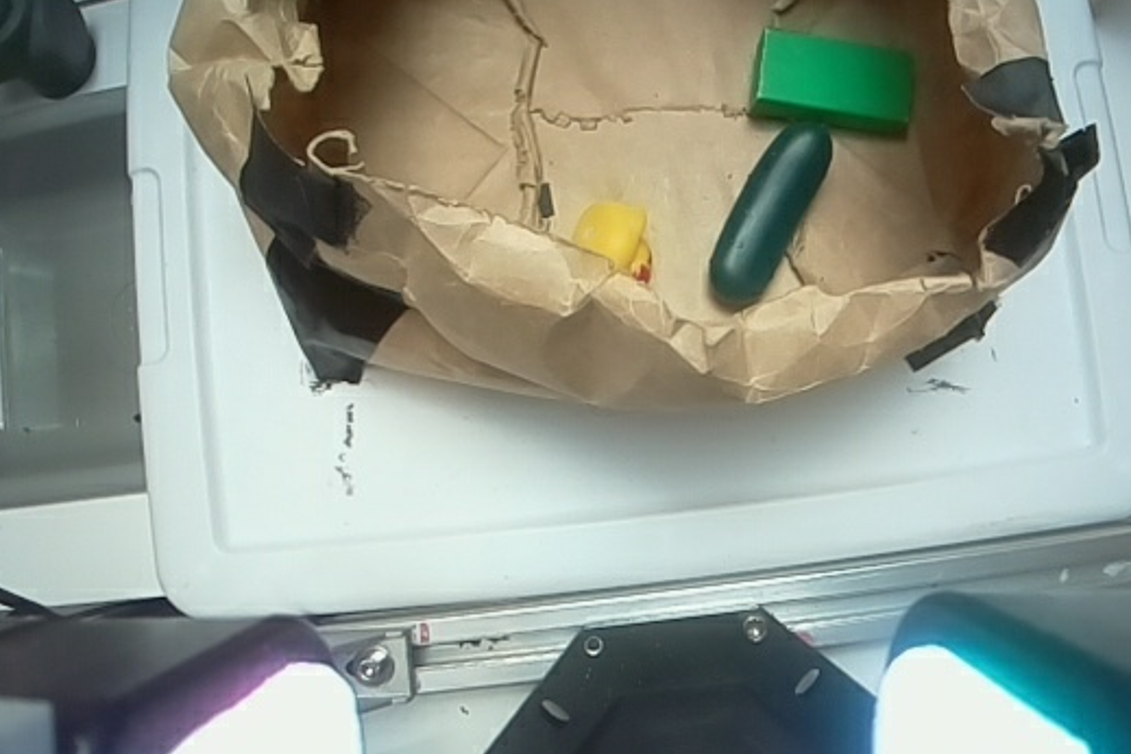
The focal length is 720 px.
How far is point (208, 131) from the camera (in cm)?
20.5
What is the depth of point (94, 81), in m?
0.321
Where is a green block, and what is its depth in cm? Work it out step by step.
Location: (835, 81)
Edges: (752, 71), (914, 95)
Apparent span = √((914 - 752)² + (95 - 71)²) = 164 px
True span ≈ 6.5 cm
Distance = focal length · true span / apparent span = 720 · 6.5 / 164 = 28.5 cm
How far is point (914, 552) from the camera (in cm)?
28.5
